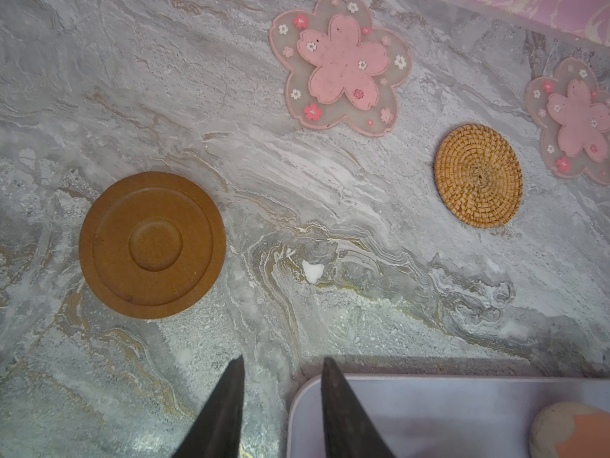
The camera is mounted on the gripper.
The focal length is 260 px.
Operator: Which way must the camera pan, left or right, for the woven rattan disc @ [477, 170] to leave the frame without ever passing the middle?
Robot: Left
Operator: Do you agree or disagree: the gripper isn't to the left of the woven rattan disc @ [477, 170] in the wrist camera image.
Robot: Disagree
